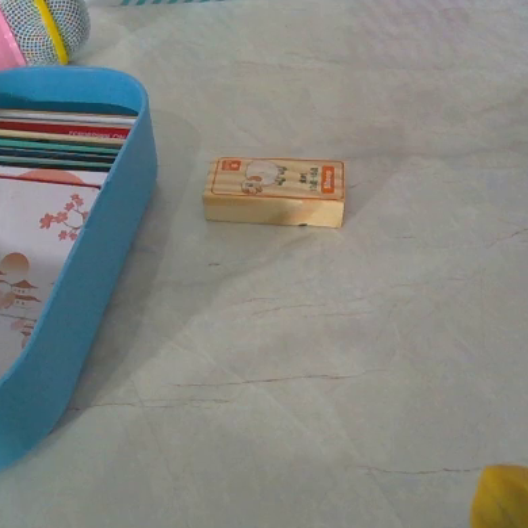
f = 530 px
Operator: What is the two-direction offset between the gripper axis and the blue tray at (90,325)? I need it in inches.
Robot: Left 1.6 inches; down 0.8 inches.
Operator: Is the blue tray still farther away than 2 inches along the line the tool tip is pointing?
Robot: Yes.
